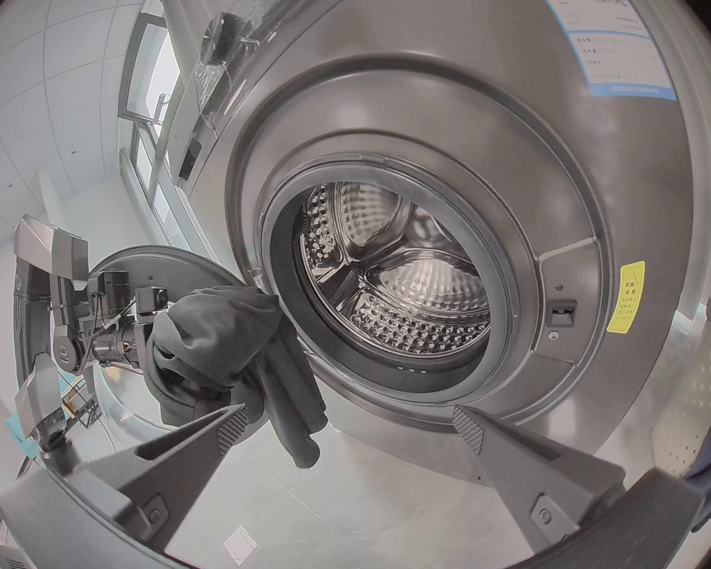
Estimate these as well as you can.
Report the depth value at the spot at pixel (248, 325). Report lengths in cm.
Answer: 17.6 cm.
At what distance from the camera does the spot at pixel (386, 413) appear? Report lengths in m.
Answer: 0.344 m.
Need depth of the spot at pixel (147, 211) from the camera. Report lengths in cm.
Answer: 238.2 cm.
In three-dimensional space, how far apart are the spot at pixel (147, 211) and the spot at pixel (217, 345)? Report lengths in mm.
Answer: 3850 mm.
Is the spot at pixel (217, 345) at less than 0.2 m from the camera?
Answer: Yes.
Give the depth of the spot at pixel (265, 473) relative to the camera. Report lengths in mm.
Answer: 499 mm.
